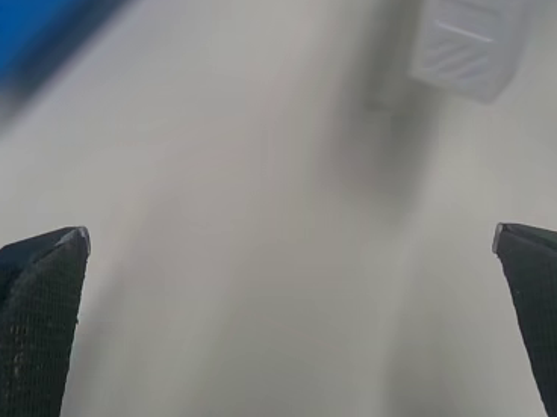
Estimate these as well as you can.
Please determine whether the surface at (87, 77) is closer to the camera than the surface at (550, 399). Reply YES or NO.
NO.

Which is farther away in this picture, the surface at (300, 115) or the surface at (68, 333)?
surface at (300, 115)

What's the z-distance of the surface at (385, 354) from the camera in inches?
5.6

How much extra distance from the camera does the surface at (404, 398) have compared with the surface at (38, 292) in inches?
2.3

